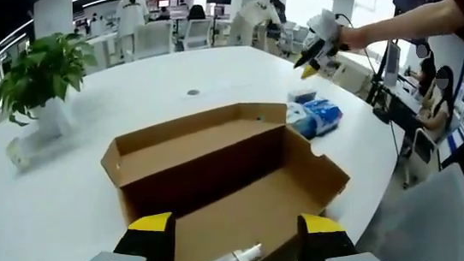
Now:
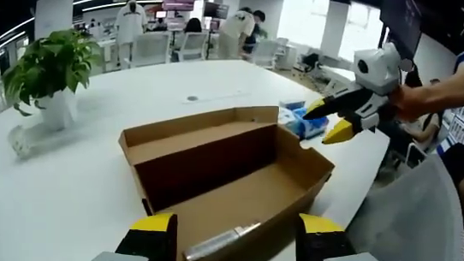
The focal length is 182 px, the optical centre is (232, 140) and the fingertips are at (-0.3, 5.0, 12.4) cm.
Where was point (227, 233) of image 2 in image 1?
[226, 257]
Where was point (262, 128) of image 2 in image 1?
[269, 131]
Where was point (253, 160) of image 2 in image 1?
[259, 166]
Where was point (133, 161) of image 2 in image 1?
[119, 182]
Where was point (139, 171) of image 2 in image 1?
[127, 192]
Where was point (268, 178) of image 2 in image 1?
[275, 187]
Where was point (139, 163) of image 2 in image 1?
[127, 184]
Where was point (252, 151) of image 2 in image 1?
[257, 158]
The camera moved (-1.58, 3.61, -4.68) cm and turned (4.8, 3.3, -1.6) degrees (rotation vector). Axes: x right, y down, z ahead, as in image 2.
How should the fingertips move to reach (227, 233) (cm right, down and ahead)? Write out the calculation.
In image 1: (226, 257)
Lens distortion: too large to triangulate
Depth by eye ≈ 23.0 cm
Right of the camera ≈ -0.7 cm
Down from the camera ≈ 13.0 cm
Offset = (right, down, depth) − fingertips = (-0.7, 13.0, 23.0) − (-0.3, 5.0, 12.4) = (-0.4, 8.0, 10.6) cm
Between the fingers? no
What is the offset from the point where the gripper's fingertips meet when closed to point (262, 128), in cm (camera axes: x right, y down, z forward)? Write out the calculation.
In image 1: (269, 131)
Lens distortion: small
Without the rotation = (269, 131) rotated by (-4.8, -3.3, 1.6) degrees = (258, 147)
Shift in y = 147 − 128 = 19 px
Pixels from centre = 147 − 140 = 7 px
Depth = (focal length × move down − pixels from centre × move ahead) ÷ shift = (182 × 3.61 − 7 × (-4.68)) ÷ 19 = (657.02 − (-32.76)) ÷ 19 = 689.78 ÷ 19 = 36.3 cm
Right of the camera = (x − centre x) × depth ÷ focal length = (262 − 232) × 36.3 ÷ 182 = 6.0 cm
Down from the camera = (y − centre y) × depth ÷ focal length = (128 − 140) × 36.3 ÷ 182 = -2.4 cm
Offset = (right, down, depth) − fingertips = (6.0, -2.4, 36.3) − (-0.3, 5.0, 12.4) = (6.3, -7.4, 23.9) cm
Between the fingers? no
